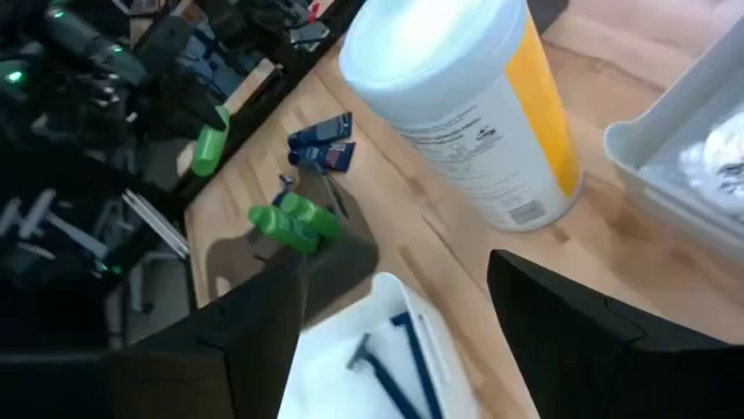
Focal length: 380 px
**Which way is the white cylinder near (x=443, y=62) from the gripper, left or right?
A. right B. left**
A

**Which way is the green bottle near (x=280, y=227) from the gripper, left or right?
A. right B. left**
B

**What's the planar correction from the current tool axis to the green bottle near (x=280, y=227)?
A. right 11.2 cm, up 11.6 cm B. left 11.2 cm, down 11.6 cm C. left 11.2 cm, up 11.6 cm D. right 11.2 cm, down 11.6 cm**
B

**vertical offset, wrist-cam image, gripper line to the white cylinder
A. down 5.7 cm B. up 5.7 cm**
B

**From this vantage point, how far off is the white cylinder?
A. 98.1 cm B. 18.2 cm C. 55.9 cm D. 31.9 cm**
B

